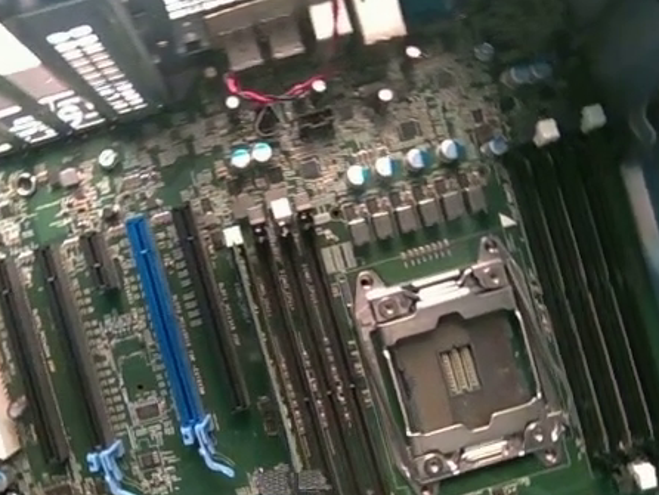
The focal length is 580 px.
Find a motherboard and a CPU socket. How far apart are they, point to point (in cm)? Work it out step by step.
Motherboard: pixel (358, 300), depth ≈ 25.3 cm
CPU socket: pixel (463, 396), depth ≈ 25.1 cm
Difference in the image plane ≈ 6.1 cm
Depth difference = 25.3 - 25.1 = 0.2 cm
Straight-line distance = √(difference in the image plane² + depth difference²) = √(6.1² + 0.2²) = 6.1 cm
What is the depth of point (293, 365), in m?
0.25
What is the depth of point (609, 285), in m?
0.25
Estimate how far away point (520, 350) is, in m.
0.25
